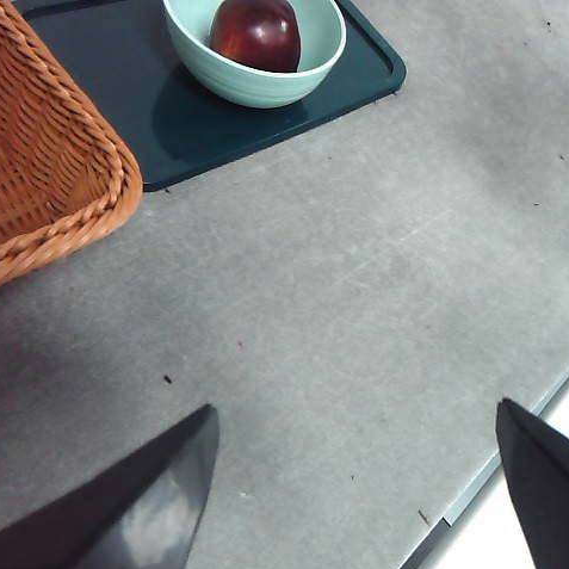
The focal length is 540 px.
> For the pale green ceramic bowl located at (246, 86) to end up at the wicker basket located at (55, 184), does it shift right or left?
[1] right
[2] left
2
> are my fingertips right of the red apple?
[1] Yes
[2] No
1
> For the pale green ceramic bowl located at (246, 86) to reach the wicker basket located at (55, 184), which vertical direction in the image does it need to move?
[1] down
[2] up
1
> With this view, which vertical direction should the gripper go to line up with the red apple?
[1] up
[2] down
1
